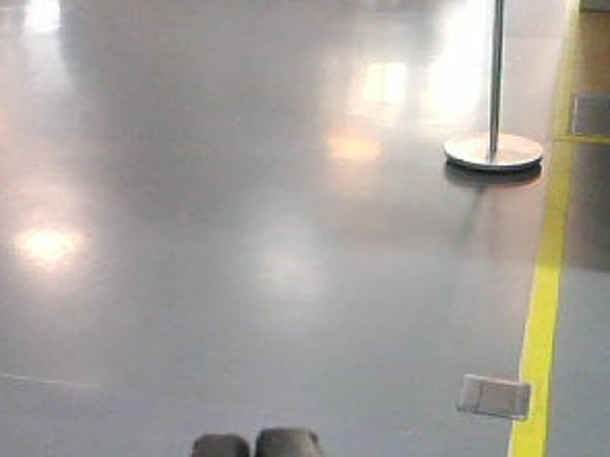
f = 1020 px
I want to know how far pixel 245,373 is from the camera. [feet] 6.1 feet
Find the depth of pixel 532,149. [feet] 9.5 feet
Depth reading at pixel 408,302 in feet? 6.9 feet
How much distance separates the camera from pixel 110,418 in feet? 5.7 feet
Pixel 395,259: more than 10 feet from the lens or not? no
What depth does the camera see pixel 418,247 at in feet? 7.8 feet
